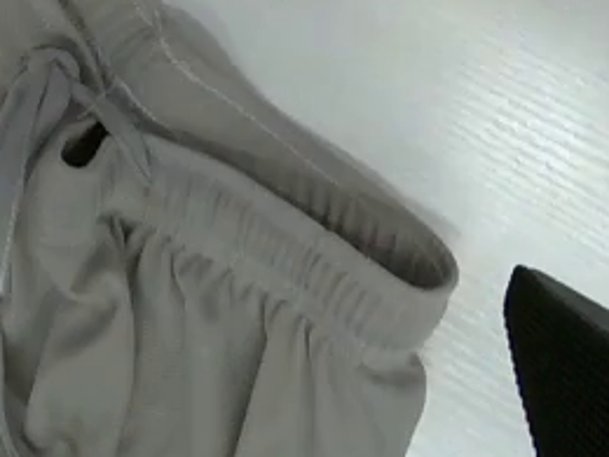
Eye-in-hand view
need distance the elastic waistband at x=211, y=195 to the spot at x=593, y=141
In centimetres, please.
Close to 12.8 centimetres.
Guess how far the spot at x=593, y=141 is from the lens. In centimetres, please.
Roughly 30.8 centimetres.
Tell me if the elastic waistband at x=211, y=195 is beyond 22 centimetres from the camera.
Yes
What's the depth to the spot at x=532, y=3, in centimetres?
Roughly 29.9 centimetres.
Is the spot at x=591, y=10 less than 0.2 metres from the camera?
No
